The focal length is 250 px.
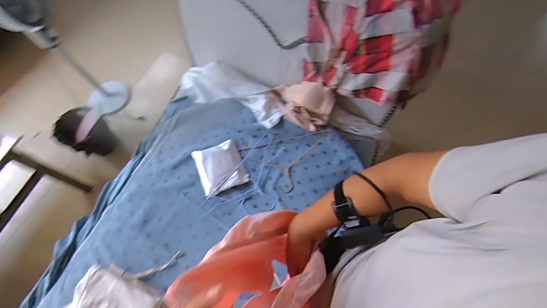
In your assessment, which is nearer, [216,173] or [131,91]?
[216,173]

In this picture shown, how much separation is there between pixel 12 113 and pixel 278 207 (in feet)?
6.221

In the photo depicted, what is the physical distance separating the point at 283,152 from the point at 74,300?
827mm

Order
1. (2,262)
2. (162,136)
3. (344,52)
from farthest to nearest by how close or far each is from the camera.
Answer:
1. (2,262)
2. (162,136)
3. (344,52)

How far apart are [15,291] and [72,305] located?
4.235ft

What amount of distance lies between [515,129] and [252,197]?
1.319 metres

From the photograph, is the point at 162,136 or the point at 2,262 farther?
the point at 2,262

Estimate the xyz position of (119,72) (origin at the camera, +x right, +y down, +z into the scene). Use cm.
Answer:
(-114.7, -60.4, 190.3)

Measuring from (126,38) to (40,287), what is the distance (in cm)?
158.7

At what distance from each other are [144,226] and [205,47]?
0.767 metres

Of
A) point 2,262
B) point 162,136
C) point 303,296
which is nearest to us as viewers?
point 303,296

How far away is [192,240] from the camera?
0.881 metres

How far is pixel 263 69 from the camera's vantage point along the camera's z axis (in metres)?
1.077

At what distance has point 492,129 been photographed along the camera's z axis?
4.076ft

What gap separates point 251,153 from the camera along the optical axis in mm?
1009

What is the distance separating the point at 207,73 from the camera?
3.778 ft

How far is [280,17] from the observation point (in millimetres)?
899

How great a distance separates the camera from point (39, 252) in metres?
1.655

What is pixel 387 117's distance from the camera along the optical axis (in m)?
1.049

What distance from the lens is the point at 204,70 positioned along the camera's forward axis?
1161 millimetres

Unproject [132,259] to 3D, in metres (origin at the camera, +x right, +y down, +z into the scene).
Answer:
(-0.477, 0.359, 0.865)

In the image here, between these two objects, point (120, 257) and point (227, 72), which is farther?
point (227, 72)

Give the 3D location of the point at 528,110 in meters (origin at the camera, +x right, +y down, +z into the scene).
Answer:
(1.139, -0.196, 1.140)
